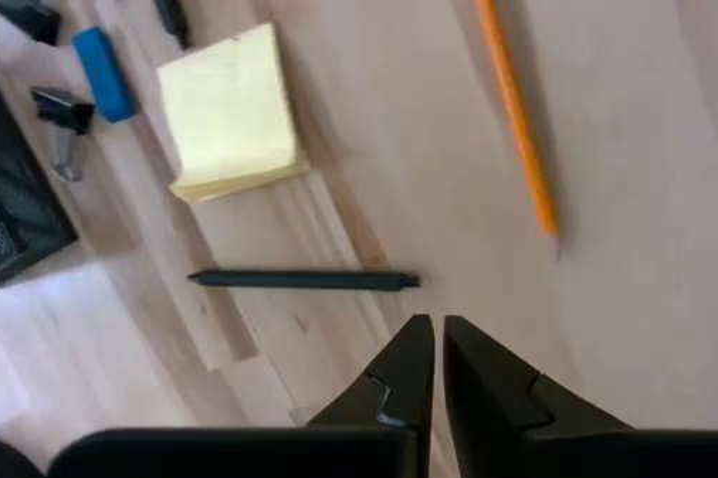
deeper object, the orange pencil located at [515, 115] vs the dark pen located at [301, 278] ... dark pen
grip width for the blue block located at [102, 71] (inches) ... 0.8
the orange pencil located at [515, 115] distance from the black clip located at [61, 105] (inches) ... 10.3
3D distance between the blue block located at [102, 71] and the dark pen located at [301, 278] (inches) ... 6.5
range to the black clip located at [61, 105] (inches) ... 10.6
